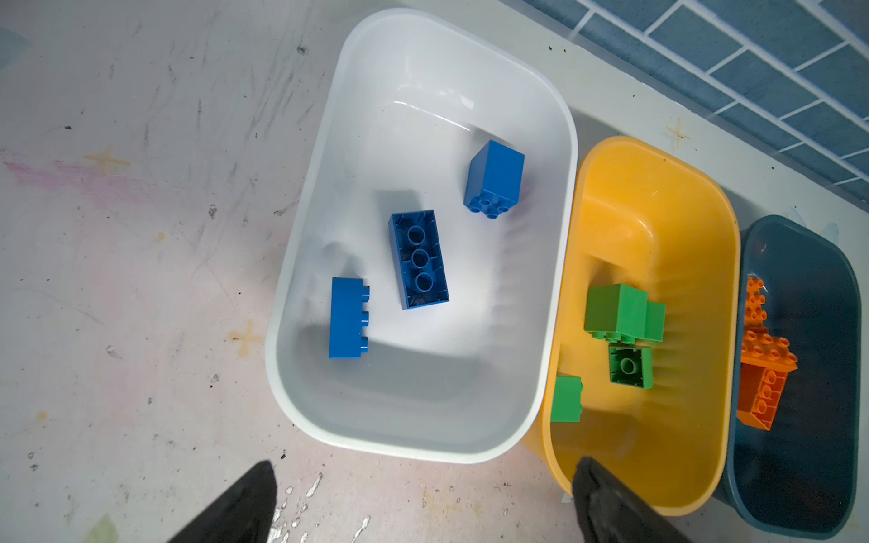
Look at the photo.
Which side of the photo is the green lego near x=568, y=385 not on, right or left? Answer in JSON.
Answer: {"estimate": "left"}
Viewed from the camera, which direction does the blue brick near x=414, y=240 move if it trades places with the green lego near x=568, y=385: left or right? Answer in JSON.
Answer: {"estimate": "right"}
